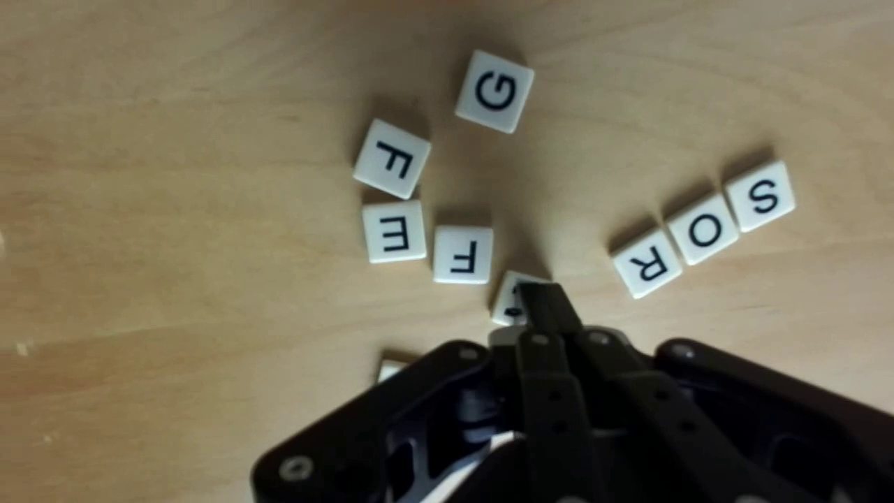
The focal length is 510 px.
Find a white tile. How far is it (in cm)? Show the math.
Location: (498, 82)
Opposite edges: (483, 125), (505, 59)
Apparent span = sqrt((505 - 483)^2 + (125 - 59)^2) = 70 px
Real span: about 1.9 cm
Distance = focal length * real span / apparent span = 510 * 1.9 / 70 = 13.8 cm
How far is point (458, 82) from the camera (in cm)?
14.9
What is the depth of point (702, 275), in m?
0.176
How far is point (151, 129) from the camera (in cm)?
14.8
